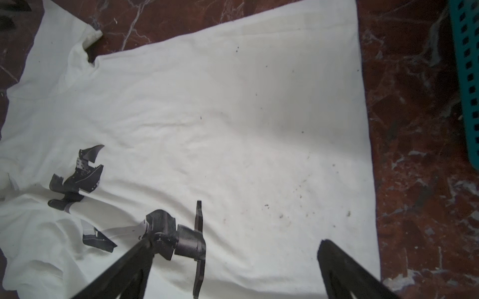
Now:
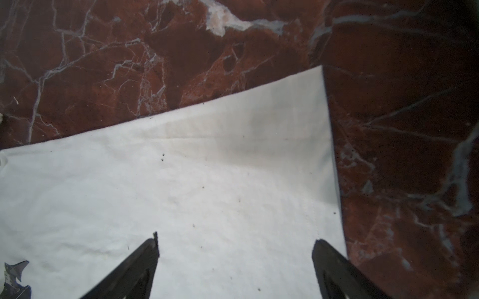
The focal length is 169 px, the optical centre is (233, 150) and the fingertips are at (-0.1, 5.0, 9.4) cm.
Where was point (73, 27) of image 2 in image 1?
out of view
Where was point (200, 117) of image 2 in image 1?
[269, 19]
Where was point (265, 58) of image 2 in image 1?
out of view
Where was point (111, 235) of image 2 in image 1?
[187, 110]
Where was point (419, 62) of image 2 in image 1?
out of view
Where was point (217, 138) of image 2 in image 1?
[280, 32]
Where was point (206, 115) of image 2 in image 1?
[274, 18]
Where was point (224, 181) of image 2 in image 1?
[282, 60]
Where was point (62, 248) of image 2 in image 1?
[140, 128]
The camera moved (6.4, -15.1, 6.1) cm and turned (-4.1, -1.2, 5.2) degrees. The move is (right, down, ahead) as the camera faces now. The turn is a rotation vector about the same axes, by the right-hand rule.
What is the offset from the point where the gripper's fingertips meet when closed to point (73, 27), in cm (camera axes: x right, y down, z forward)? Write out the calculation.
Match in image 1: out of view, so can't triangulate
Depth ≈ 18.0 cm
Right of the camera ≈ -17.1 cm
Down from the camera ≈ -12.4 cm
From the fingertips = (right, down, depth) - fingertips = (-17.1, -12.4, 18.0) - (-0.1, 5.0, 9.4) = (-17.0, -17.4, 8.6) cm
Between the fingers? no
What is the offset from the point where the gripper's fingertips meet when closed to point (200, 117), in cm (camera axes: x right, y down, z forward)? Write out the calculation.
Match in image 1: (269, 19)
Lens distortion: small, but non-square pixels can throw off triangulation
Depth ≈ 14.5 cm
Right of the camera = (x - centre x) · depth / focal length = (200 - 233) · 14.5 / 169 = -2.8 cm
Down from the camera = (y - centre y) · depth / focal length = (117 - 150) · 14.5 / 169 = -2.8 cm
From the fingertips = (right, down, depth) - fingertips = (-2.8, -2.8, 14.5) - (-0.1, 5.0, 9.4) = (-2.7, -7.8, 5.1) cm
Between the fingers? no
